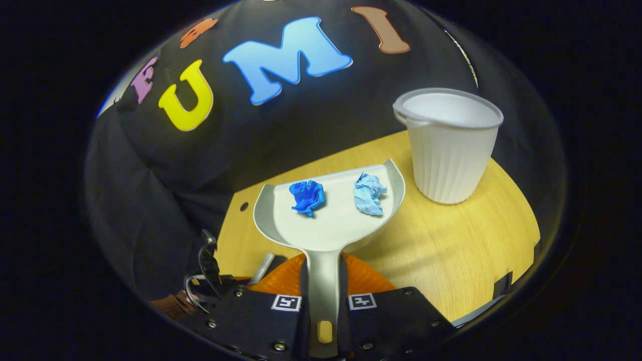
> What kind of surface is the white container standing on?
A light wooden tabletop
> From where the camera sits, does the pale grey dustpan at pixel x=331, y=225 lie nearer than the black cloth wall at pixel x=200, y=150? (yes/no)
yes
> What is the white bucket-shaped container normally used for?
It is normally used for holding rubbish.
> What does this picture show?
A gripper holds a pale dustpan with two crumpled blue pieces on it, next to a white bin and in front of a black cloth with colourful letters.
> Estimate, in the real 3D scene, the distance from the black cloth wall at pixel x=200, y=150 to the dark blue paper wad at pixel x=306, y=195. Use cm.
It's about 57.7 cm.
